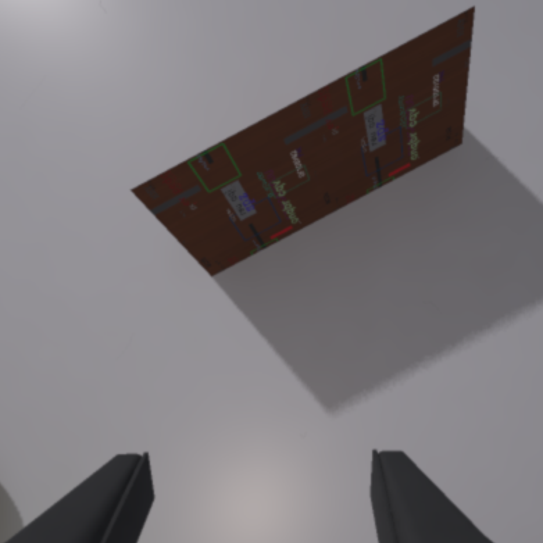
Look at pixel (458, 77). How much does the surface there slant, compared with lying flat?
70°
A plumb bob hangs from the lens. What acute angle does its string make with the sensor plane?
79°
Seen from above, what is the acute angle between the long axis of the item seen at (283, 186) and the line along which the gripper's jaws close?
27°
